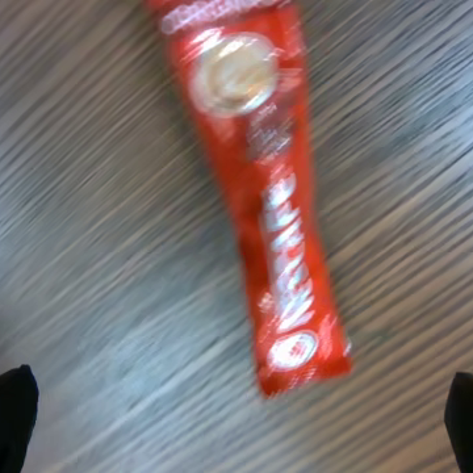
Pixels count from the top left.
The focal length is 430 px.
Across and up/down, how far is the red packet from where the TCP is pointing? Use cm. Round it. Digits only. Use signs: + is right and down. 0, -7
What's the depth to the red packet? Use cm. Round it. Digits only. 9
